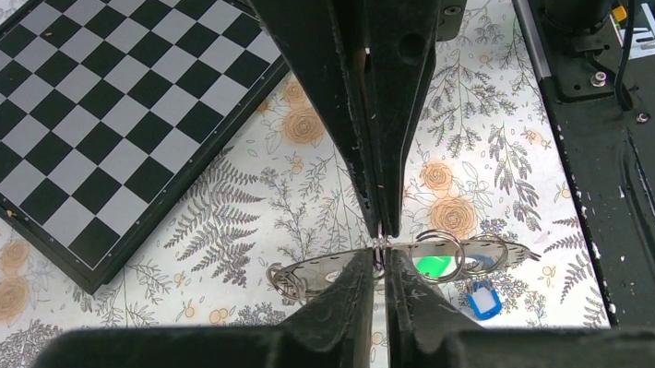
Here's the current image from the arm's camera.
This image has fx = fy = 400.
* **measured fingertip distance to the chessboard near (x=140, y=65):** 40.1 cm
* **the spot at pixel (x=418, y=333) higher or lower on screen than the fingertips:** lower
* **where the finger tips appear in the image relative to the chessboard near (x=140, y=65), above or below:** below
